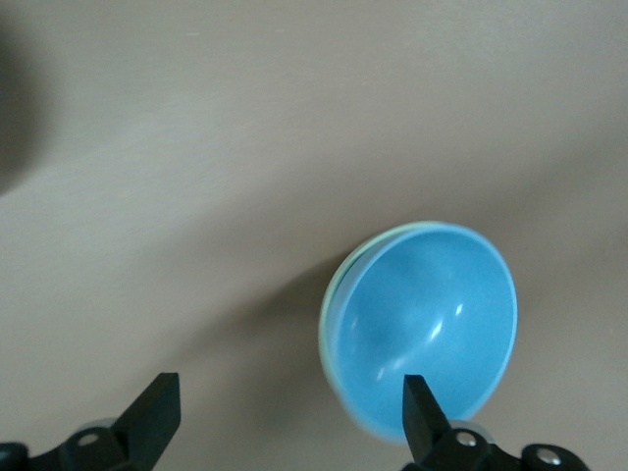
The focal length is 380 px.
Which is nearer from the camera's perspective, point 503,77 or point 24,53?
point 24,53

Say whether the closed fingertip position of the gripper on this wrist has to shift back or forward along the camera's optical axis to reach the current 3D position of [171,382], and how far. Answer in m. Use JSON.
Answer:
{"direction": "back", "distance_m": 0.022}

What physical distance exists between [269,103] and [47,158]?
145mm

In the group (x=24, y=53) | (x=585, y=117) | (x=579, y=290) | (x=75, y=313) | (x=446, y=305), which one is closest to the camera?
(x=24, y=53)

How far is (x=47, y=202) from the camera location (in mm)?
240

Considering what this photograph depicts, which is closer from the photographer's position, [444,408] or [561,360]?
[444,408]

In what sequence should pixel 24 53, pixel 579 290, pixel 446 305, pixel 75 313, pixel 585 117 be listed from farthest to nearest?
pixel 579 290, pixel 585 117, pixel 446 305, pixel 75 313, pixel 24 53

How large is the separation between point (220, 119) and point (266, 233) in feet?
0.275

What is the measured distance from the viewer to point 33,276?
24.5 cm

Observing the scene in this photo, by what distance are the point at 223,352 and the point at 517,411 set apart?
0.885ft

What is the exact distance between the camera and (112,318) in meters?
0.259

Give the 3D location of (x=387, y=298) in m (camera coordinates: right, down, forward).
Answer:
(0.053, 0.044, 0.286)

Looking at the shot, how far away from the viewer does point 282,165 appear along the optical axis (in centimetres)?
26.9

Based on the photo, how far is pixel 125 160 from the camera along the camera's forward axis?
24.7cm

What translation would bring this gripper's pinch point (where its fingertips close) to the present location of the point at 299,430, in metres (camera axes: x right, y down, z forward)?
(-0.003, 0.088, 0.135)

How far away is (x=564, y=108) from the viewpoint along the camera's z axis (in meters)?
0.311

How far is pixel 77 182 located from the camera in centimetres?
24.2

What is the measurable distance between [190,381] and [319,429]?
0.358ft

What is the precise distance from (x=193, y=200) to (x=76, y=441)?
0.584ft

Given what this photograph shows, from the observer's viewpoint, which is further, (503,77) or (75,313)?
(503,77)

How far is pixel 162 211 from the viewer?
10.09 inches

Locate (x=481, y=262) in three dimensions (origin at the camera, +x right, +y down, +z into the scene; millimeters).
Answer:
(118, 16, 273)

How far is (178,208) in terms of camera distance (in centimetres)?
25.8

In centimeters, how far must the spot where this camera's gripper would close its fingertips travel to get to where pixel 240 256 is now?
12.6

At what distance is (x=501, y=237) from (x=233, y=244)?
218 mm

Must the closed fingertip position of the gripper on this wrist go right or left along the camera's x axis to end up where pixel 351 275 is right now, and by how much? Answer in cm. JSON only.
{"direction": "right", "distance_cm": 3.3}

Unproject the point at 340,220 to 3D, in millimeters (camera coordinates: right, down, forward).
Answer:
(17, -14, 283)
